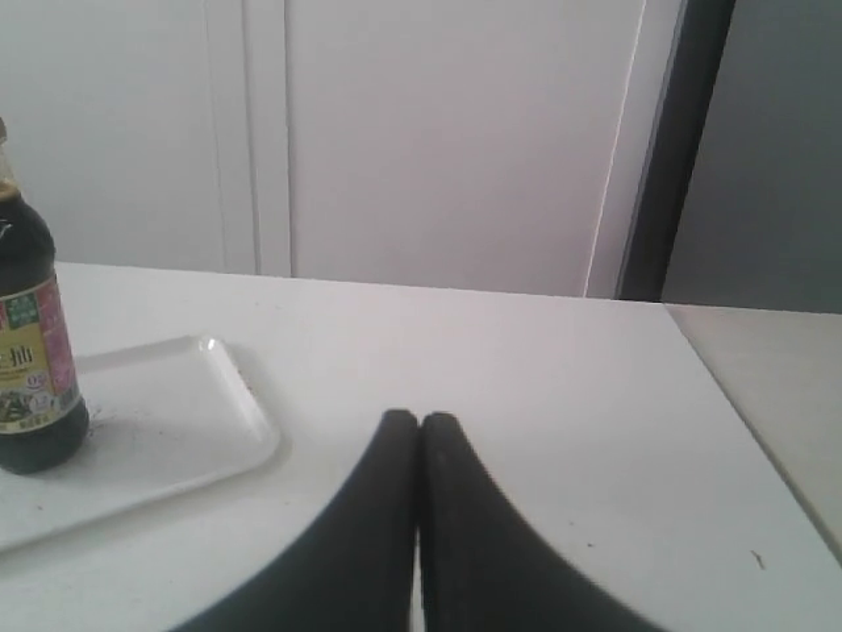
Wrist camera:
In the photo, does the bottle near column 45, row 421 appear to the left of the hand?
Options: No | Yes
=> Yes
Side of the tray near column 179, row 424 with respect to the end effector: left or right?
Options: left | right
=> left
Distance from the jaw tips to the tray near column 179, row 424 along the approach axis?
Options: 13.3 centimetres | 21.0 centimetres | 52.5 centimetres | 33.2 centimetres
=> 33.2 centimetres
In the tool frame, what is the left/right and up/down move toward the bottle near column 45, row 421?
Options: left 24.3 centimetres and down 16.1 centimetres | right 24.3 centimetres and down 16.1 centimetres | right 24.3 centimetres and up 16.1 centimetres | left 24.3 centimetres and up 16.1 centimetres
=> left 24.3 centimetres and down 16.1 centimetres
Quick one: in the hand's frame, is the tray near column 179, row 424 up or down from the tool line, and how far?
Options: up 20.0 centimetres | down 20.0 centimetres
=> down 20.0 centimetres
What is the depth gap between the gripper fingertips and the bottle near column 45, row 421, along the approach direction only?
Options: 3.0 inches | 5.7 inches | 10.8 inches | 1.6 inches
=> 10.8 inches
